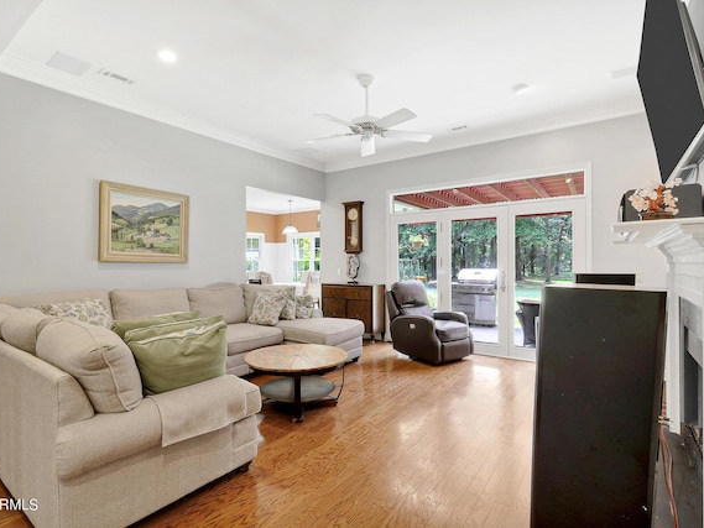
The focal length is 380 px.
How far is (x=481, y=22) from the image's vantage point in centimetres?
275

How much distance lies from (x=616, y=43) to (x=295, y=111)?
3005 millimetres

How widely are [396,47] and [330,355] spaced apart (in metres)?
2.60

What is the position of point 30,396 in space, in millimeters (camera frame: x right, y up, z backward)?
(-1464, -602, -1653)

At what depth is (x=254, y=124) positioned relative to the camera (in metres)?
4.66

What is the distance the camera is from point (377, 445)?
257 centimetres

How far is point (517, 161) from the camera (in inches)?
193

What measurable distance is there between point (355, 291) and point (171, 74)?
374 centimetres

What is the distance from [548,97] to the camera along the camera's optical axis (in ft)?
13.2

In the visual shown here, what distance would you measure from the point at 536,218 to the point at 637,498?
4024 mm

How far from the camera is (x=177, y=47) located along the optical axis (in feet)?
9.70

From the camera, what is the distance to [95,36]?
2.78m

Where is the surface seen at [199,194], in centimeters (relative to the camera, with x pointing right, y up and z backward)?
(-190, 86, -461)

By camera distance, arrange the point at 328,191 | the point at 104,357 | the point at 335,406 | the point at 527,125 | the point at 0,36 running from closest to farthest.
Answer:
the point at 104,357 → the point at 0,36 → the point at 335,406 → the point at 527,125 → the point at 328,191

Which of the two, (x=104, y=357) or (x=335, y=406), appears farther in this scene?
(x=335, y=406)

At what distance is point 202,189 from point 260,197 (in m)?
3.56

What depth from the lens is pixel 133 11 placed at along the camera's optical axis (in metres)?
2.52

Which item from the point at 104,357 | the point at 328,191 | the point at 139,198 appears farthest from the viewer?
the point at 328,191

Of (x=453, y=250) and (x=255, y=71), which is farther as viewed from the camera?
(x=453, y=250)

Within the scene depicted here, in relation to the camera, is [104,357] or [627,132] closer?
[104,357]

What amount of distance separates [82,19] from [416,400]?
3.96 m

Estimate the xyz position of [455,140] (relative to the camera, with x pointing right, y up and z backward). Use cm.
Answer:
(144, 172, -529)

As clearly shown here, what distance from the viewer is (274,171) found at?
5638 millimetres
